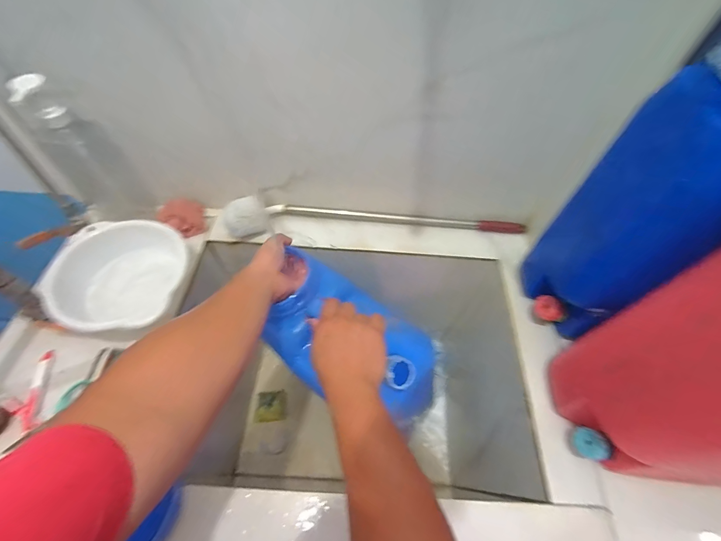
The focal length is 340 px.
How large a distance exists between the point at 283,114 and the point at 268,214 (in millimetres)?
210

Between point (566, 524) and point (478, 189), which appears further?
point (478, 189)

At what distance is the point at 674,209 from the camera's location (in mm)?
353

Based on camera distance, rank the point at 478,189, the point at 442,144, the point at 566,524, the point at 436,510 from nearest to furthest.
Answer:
the point at 436,510 → the point at 566,524 → the point at 442,144 → the point at 478,189

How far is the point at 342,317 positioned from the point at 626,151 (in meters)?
0.391

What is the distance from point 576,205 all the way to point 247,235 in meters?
0.559

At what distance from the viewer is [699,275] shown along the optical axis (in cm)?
31.3

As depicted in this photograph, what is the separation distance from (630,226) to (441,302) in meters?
0.499

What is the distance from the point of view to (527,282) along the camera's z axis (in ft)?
1.987

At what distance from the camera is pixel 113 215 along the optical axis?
0.693 metres

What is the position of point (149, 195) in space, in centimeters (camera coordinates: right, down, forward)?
(-42.5, -15.1, 68.0)

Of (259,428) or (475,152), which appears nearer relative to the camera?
(475,152)

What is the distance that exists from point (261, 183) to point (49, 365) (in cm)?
44.5

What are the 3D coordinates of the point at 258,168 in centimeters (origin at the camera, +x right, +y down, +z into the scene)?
(-18.2, -18.3, 60.7)

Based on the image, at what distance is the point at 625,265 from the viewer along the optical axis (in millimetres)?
406

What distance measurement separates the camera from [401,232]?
0.702m

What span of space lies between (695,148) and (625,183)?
0.238 ft

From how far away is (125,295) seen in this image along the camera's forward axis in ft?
1.964

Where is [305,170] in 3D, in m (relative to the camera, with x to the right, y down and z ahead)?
(-0.104, -0.187, 0.635)

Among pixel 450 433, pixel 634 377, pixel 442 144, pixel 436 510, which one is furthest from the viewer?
pixel 450 433

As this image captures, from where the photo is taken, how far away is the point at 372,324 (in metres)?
0.430

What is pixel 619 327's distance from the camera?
0.387 metres

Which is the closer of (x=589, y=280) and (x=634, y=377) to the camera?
(x=634, y=377)
